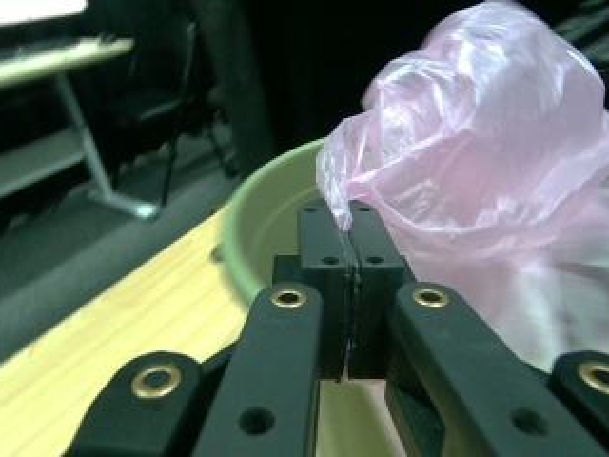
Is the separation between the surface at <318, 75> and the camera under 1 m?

no

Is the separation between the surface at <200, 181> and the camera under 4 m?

yes

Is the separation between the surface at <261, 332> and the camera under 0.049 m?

no

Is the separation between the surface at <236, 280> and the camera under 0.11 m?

no

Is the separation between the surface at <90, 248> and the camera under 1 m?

no

